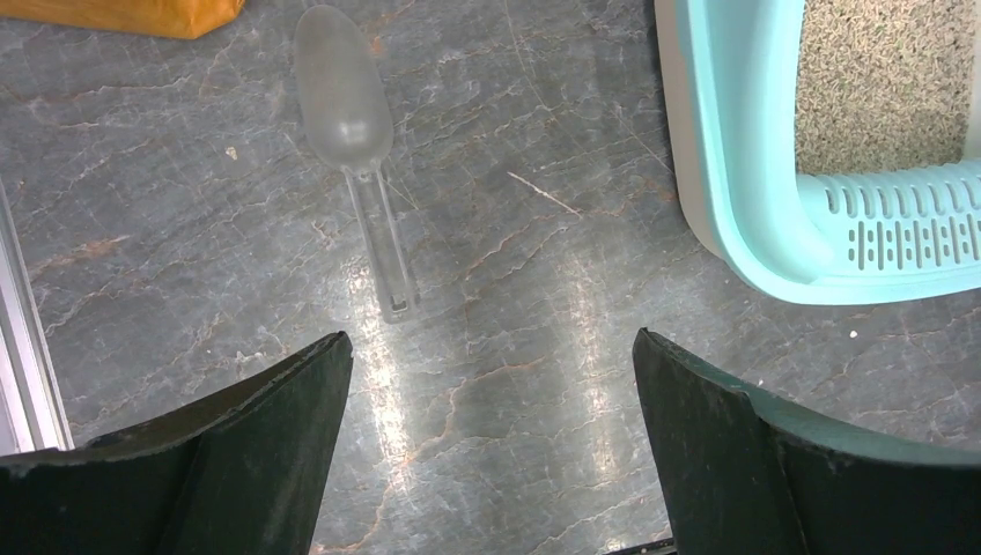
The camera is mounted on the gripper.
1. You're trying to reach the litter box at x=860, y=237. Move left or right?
right
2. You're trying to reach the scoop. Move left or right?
left
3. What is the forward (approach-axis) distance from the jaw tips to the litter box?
around 5.6 in
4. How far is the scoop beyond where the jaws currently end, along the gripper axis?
around 8.2 in
